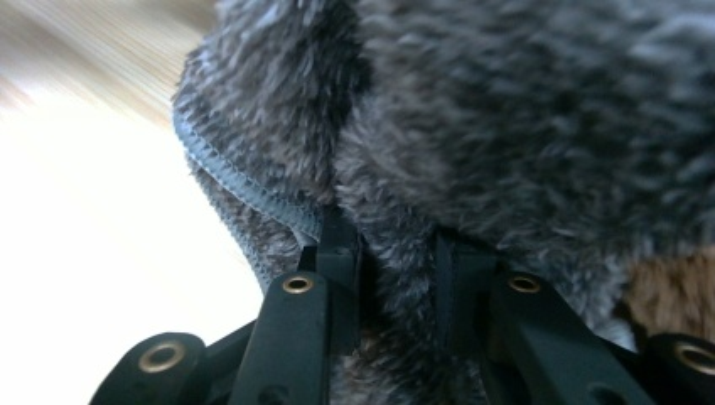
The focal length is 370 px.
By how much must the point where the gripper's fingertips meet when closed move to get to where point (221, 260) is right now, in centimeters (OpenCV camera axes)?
(-5.7, 1.2, 1.8)

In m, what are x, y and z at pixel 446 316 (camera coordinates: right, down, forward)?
(0.020, 0.026, 0.083)

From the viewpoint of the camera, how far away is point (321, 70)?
8.0cm

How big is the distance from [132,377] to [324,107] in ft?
0.20

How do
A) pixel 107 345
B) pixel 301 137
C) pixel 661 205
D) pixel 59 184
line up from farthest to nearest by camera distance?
pixel 59 184
pixel 107 345
pixel 301 137
pixel 661 205

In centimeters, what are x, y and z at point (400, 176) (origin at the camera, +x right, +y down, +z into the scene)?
(1.0, -0.6, 7.9)

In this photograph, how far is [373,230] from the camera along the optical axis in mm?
88

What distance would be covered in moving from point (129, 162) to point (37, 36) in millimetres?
89

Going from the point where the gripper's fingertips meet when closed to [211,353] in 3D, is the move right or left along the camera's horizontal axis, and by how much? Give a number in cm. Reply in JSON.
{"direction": "left", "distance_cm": 3.4}

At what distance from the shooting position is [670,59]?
4.7 cm

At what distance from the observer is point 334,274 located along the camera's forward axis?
0.258 ft

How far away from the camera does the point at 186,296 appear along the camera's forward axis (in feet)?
0.41

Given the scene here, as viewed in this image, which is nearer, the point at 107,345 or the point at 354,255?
the point at 354,255

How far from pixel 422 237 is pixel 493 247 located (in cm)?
1.6

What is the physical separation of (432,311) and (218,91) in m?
0.07

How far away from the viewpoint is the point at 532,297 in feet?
0.22

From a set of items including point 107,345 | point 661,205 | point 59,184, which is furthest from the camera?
point 59,184

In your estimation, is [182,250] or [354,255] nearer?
[354,255]

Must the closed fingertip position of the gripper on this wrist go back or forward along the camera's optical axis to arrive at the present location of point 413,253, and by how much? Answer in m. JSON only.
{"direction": "back", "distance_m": 0.025}

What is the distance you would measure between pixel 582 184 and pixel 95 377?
0.15 m

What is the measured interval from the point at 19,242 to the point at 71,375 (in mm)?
54

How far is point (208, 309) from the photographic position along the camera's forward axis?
12.4 cm

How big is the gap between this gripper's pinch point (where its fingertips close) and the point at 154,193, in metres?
0.09

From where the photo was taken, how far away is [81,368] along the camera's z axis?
0.12 meters

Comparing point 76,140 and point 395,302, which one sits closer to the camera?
point 395,302

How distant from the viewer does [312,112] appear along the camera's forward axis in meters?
0.08

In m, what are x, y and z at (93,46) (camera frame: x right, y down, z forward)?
(-0.122, -0.073, 0.168)
